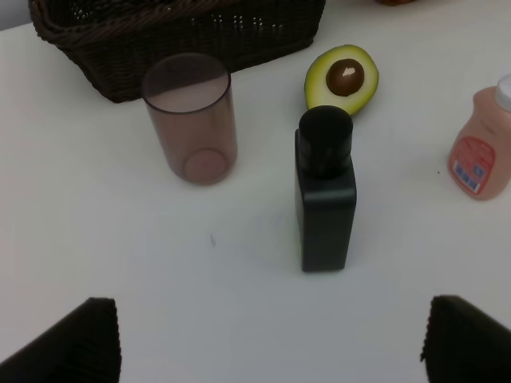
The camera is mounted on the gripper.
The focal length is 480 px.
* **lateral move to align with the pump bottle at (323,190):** Right 3.5 centimeters
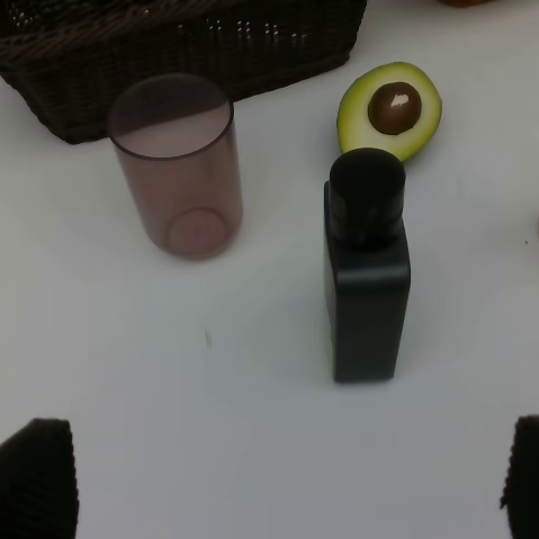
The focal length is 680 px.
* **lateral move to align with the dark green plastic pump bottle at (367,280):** Right 3.6 centimeters
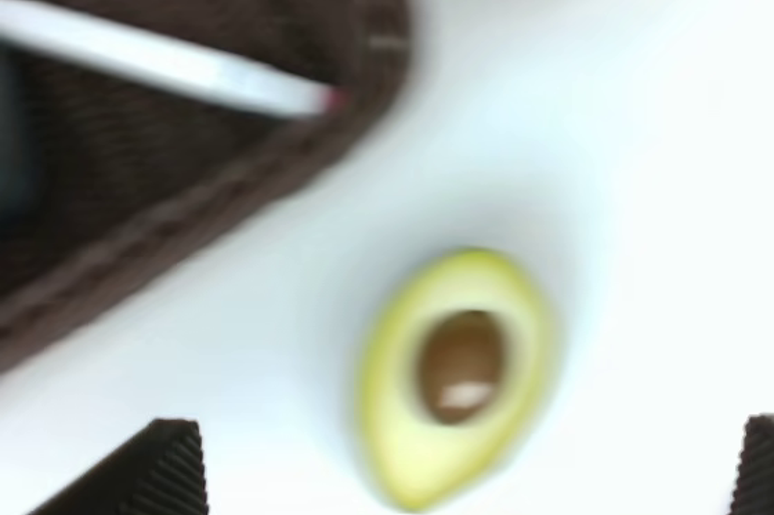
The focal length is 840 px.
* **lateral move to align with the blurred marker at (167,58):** Left 10.1 centimeters
